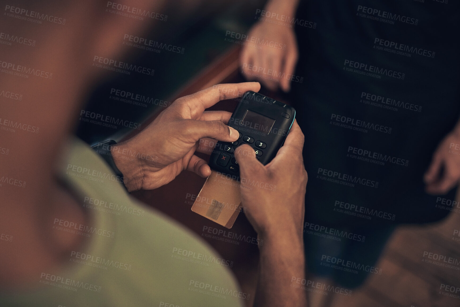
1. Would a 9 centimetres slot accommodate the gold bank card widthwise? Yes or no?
Yes
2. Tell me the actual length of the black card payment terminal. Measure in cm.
11.0 centimetres
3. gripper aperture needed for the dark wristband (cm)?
2.5 centimetres
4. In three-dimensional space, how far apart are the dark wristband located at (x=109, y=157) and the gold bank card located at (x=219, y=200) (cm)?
14.6 centimetres
